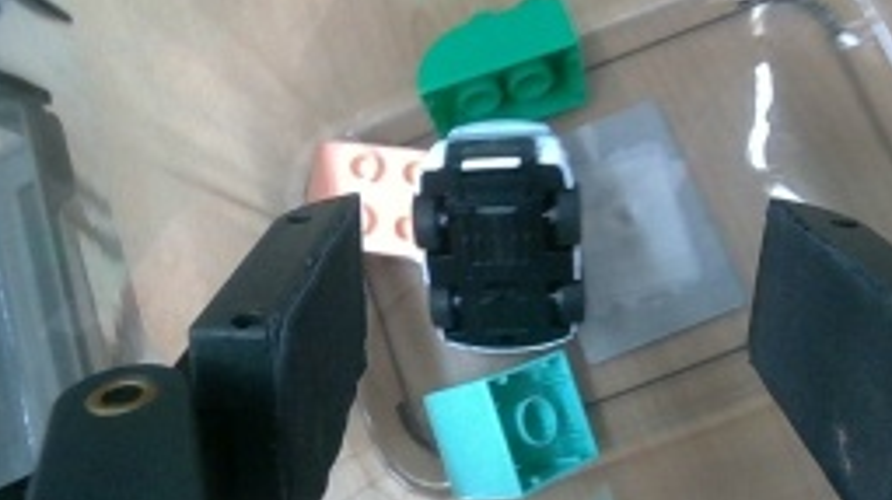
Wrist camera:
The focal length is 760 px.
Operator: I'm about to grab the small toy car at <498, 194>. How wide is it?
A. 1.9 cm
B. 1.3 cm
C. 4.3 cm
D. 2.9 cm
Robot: C
